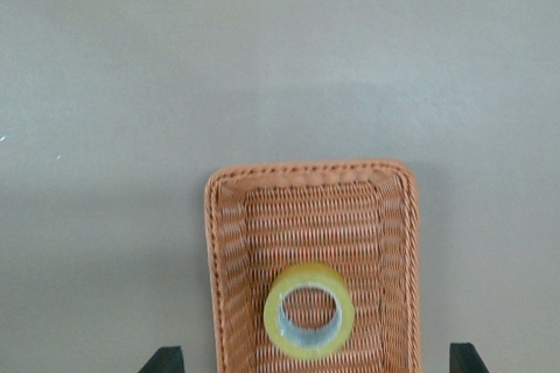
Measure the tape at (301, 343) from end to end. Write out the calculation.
True size: about 12.0 cm
Opposite edges: (309, 264), (309, 359)
Apparent size = 359 - 264 = 95 px
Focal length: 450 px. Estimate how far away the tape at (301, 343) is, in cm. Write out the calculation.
Distance from the camera = focal length * true size / apparent size = 450 * 12.0 / 95 = 56.8 cm
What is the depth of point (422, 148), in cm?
58.1
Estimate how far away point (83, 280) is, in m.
0.58
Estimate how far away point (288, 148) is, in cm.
57.3
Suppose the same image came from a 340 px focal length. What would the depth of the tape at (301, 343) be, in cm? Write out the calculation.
Distance from the camera = focal length * true size / apparent size = 340 * 12.0 / 95 = 42.9 cm
